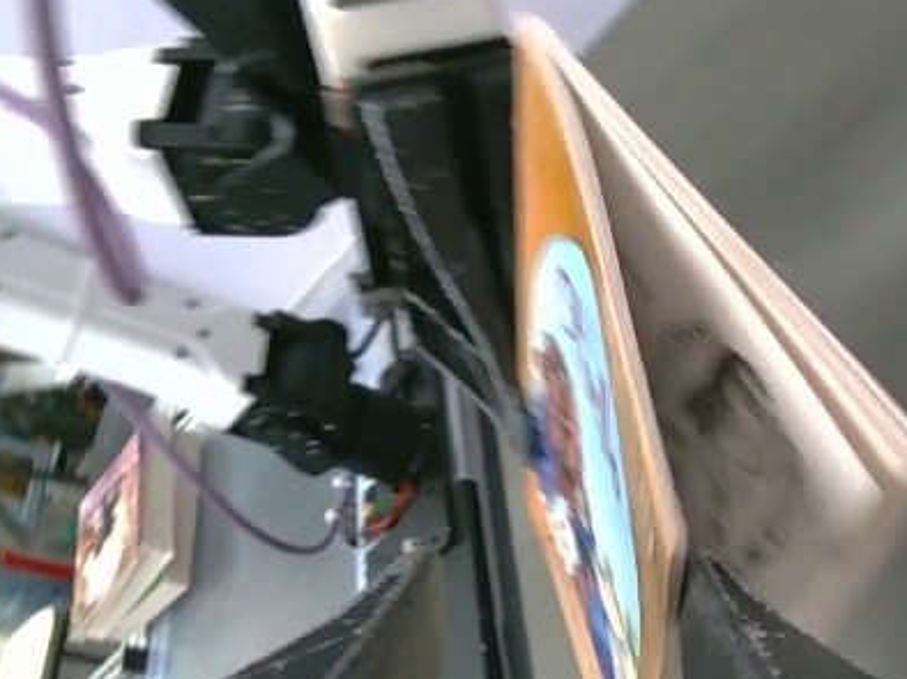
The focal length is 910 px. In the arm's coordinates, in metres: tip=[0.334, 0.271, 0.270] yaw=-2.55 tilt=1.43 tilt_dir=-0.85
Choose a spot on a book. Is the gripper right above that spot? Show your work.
Book: at (703, 417)
Spot straight below the gripper: (645, 598)
Gap right in the image ≈ 0.011 m
Gap up in the image ≈ 0.036 m
Image right, in the arm's axes = (cos(yaw), sin(yaw)) = (cos(-2.55), sin(-2.55)) = (-0.830, -0.558)
Image up, in the arm's axes = (-sin(yaw), cos(yaw)) = (0.558, -0.830)
Move = gap right × image right + gap up × image up = 0.011 × (-0.830, -0.558) + 0.036 × (0.558, -0.830) = (0.011, -0.036) m
Goal = tip + move = (0.334, 0.271) + (0.011, -0.036) = (0.345, 0.235) m
Distance to move = √(0.011² + (-0.036)²) = 0.038 m
Lined up (within 0.02 m)? 0.038 ≥ 0.02, so no
